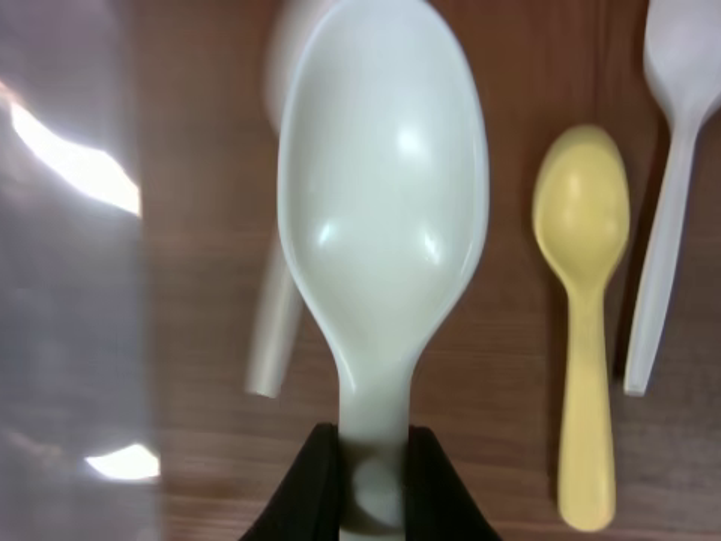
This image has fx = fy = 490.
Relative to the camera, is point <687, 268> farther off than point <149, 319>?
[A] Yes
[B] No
[B]
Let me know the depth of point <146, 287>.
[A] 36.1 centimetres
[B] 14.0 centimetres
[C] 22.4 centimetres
[C]
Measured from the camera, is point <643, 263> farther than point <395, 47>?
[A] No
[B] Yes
[B]
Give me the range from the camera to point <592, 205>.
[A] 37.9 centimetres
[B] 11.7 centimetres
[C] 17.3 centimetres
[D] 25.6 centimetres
[C]
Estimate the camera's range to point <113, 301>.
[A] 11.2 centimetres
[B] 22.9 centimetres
[B]
